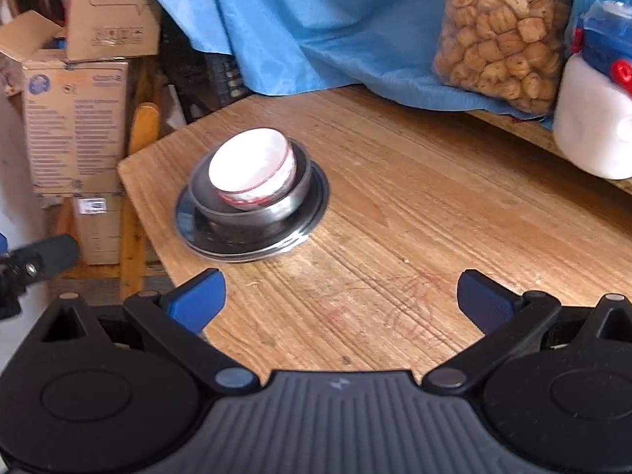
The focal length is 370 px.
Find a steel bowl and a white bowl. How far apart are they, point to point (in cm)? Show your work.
Steel bowl: at (209, 203), depth ≈ 33.6 cm
White bowl: at (253, 170), depth ≈ 34.2 cm
Difference across the image ≈ 5.4 cm
Depth difference = 34.2 − 33.6 = 0.6 cm
Total distance = √(difference across the image² + depth difference²) = √(5.4² + 0.6²) = 5.4 cm
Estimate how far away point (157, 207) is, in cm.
41.4
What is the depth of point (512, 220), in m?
0.354
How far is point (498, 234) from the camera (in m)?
0.343
